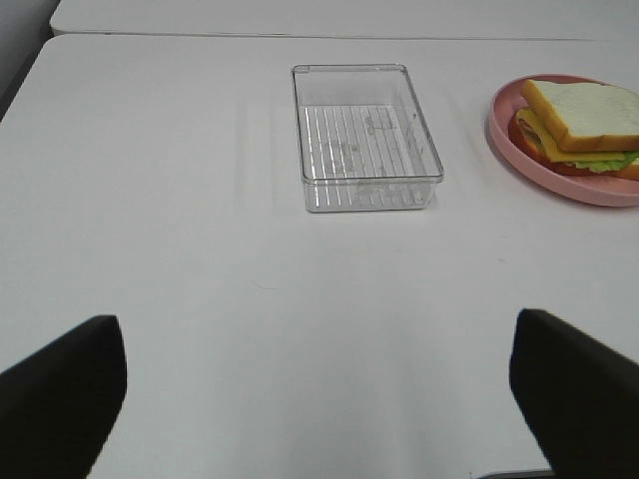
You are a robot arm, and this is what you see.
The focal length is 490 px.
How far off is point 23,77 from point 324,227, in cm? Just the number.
46

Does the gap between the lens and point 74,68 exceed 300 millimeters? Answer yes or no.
yes

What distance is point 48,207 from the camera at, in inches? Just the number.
18

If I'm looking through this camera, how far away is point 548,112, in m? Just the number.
0.52

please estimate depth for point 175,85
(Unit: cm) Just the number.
60

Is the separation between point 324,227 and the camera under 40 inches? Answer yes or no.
yes

